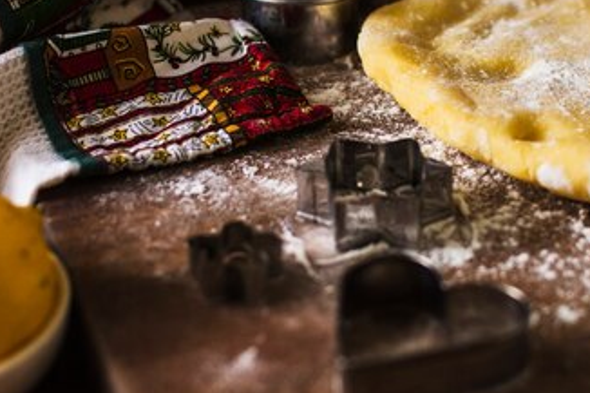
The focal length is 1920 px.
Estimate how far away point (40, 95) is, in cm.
74.3
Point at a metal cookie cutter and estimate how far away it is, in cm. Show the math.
Position in the image: (424, 337)
Edge pixels: (337, 337), (527, 335)
Apparent size = sqrt((527 - 337)^2 + (337 - 335)^2) = 190 px
Actual size ≈ 6.0 cm
Depth = focal length * actual size / apparent size = 1920 * 6.0 / 190 = 60.6 cm
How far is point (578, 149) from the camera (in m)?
0.688
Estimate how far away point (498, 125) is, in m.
0.708
